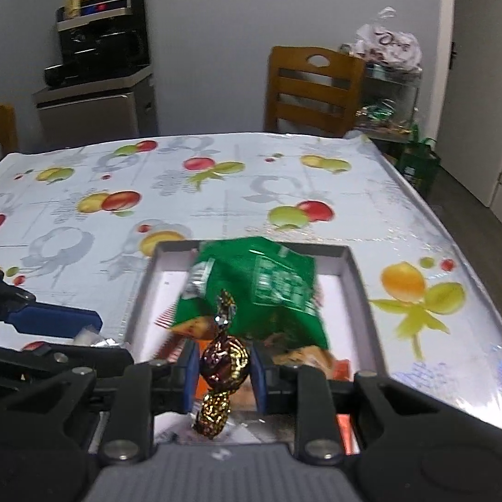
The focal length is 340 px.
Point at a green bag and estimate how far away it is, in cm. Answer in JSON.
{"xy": [269, 280], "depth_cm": 25.1}
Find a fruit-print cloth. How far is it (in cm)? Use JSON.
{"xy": [74, 223], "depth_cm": 45.9}
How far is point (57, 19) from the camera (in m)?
1.090
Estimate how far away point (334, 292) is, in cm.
33.0
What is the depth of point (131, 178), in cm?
55.7
